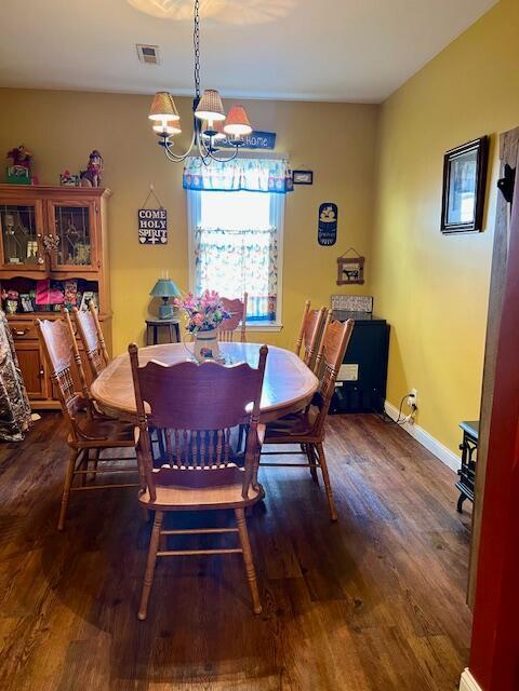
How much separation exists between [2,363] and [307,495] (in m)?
2.34

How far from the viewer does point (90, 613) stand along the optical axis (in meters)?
1.84

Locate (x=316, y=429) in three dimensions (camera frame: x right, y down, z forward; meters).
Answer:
(0.29, 0.42, 2.47)

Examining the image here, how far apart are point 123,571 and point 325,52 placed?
333 cm

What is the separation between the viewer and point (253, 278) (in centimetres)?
454

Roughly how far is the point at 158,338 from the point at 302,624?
309 cm

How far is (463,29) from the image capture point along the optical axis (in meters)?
2.92

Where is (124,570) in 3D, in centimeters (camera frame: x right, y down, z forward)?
(-58, 97, 209)

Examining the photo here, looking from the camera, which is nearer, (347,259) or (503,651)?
(503,651)

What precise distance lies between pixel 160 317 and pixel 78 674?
10.4 feet

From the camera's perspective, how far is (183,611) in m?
1.86

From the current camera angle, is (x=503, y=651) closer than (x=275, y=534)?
Yes

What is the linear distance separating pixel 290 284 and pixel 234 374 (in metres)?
3.05

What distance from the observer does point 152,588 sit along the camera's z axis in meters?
1.99

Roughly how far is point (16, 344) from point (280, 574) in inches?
116

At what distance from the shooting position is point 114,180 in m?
4.29

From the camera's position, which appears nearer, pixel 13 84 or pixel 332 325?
pixel 332 325

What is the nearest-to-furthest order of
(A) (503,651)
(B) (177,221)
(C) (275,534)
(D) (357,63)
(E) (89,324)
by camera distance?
(A) (503,651)
(C) (275,534)
(E) (89,324)
(D) (357,63)
(B) (177,221)

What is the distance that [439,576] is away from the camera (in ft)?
6.82

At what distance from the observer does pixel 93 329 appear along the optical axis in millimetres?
2918

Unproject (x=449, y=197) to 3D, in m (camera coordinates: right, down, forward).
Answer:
(1.23, -0.96, 3.15)

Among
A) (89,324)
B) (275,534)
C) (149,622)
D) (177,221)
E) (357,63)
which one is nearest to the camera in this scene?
(149,622)

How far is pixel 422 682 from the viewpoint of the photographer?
5.12 ft
